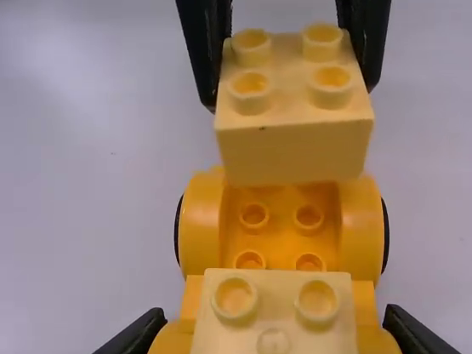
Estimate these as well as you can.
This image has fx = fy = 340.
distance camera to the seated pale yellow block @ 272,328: 65mm
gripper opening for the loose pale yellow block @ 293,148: 32mm
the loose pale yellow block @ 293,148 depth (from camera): 71mm
